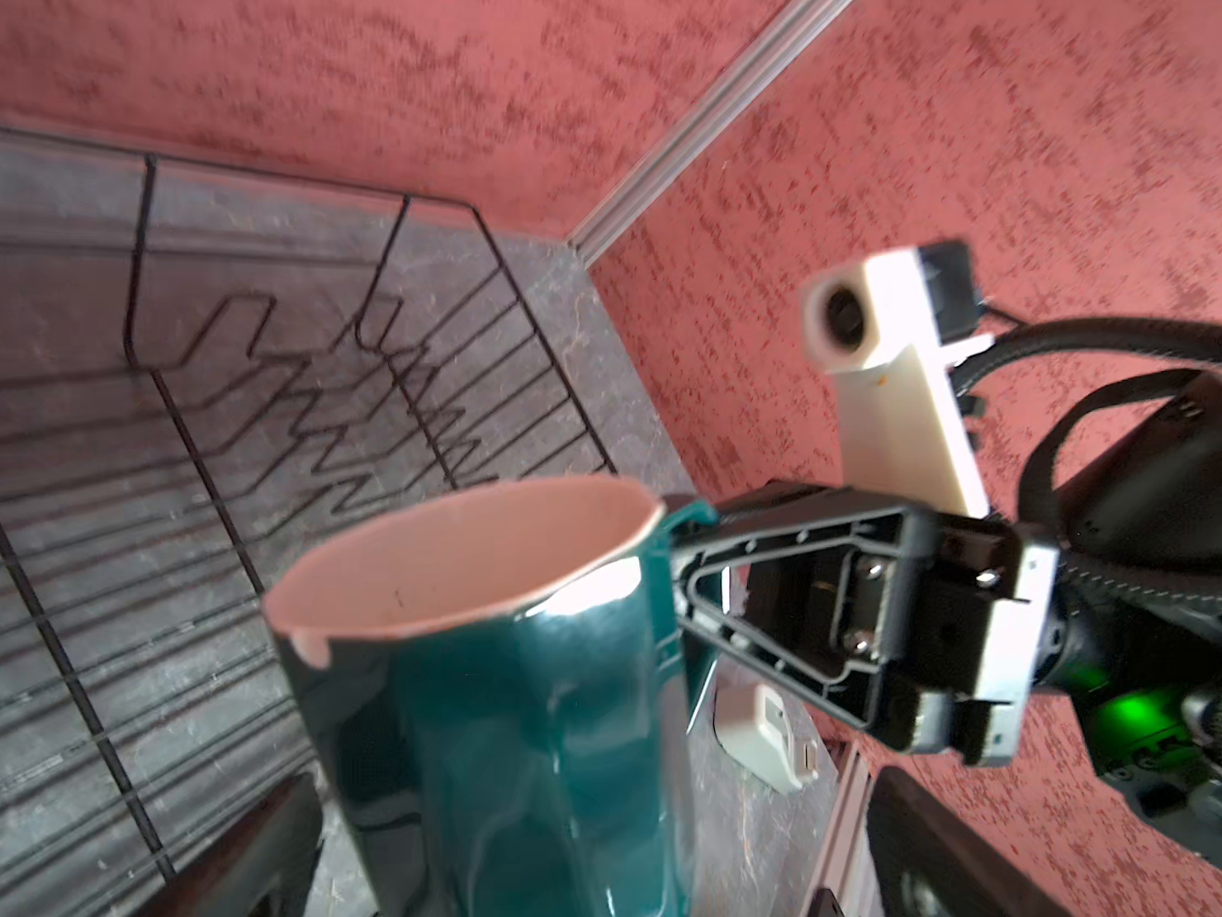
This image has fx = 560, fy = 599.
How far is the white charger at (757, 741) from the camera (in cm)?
53.5
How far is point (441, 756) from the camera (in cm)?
9.0
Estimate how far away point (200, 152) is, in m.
0.400
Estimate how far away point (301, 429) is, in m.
0.366
